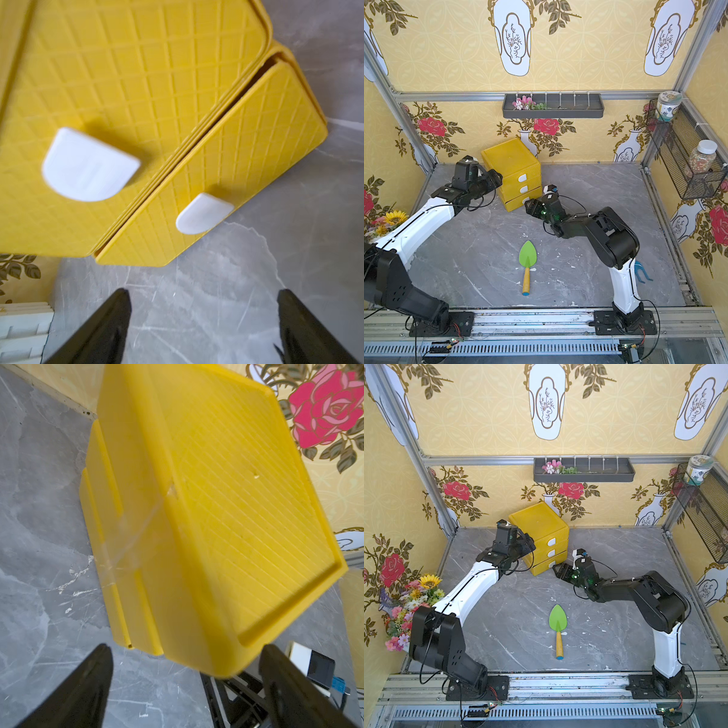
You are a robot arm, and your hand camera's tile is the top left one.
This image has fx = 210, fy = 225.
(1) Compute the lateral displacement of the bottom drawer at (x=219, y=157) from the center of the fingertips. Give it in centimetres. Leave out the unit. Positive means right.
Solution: +1
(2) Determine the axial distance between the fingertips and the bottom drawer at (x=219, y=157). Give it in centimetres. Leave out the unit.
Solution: 5
